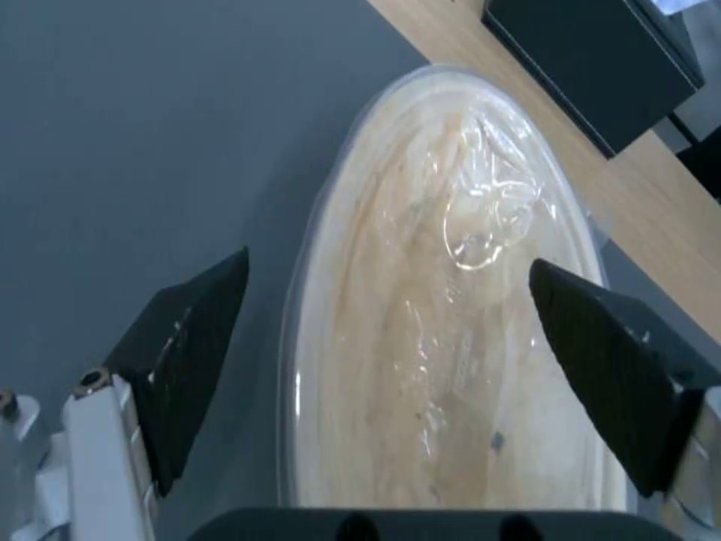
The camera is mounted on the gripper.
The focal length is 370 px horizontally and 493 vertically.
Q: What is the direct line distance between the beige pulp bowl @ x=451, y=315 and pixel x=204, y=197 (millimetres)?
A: 131 millimetres
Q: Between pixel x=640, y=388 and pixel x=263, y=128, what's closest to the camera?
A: pixel x=640, y=388
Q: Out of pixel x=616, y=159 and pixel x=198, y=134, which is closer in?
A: pixel x=198, y=134
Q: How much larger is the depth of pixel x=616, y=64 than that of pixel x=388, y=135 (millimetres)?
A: 211 millimetres
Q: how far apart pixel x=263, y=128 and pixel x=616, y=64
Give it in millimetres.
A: 363 millimetres
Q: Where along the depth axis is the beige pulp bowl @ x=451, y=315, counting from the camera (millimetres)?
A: 192 millimetres
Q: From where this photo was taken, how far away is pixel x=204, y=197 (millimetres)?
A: 177 millimetres
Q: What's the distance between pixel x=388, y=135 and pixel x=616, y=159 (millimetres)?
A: 410 millimetres
